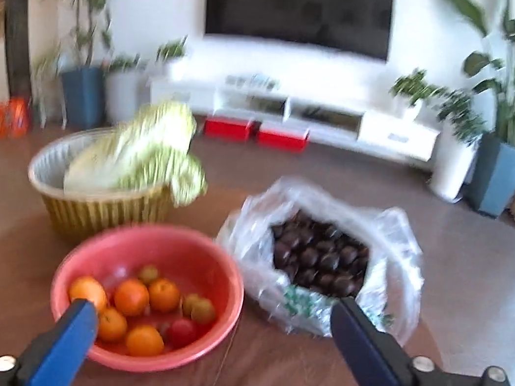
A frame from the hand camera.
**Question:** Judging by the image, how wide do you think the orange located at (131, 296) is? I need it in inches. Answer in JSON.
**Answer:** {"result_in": 1.4}

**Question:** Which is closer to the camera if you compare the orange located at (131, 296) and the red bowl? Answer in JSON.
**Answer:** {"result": "orange"}

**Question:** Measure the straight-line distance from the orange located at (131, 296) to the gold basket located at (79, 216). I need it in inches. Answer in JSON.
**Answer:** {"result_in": 5.8}

